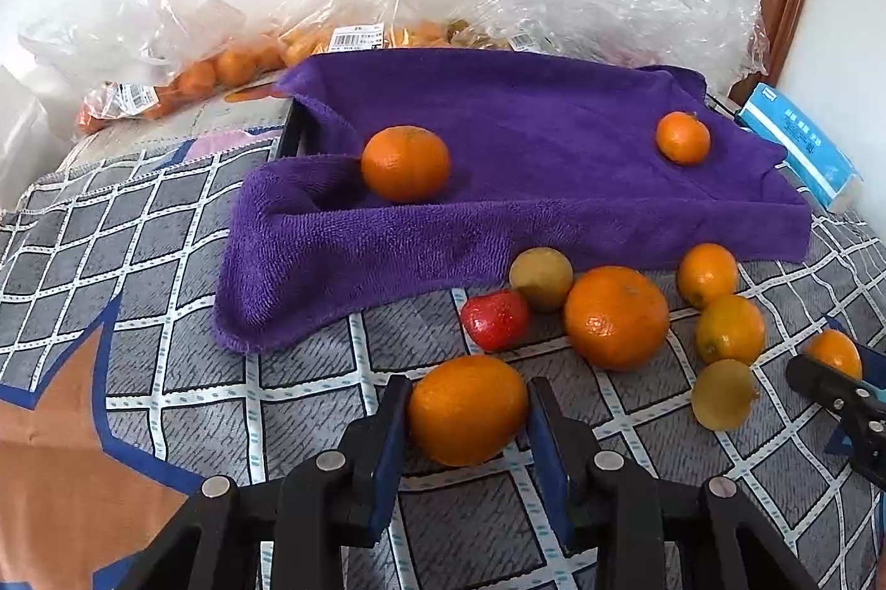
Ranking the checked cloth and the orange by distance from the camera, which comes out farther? checked cloth
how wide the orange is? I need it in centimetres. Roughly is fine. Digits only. 4
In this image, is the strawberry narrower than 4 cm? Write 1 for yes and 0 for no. 1
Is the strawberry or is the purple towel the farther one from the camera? purple towel
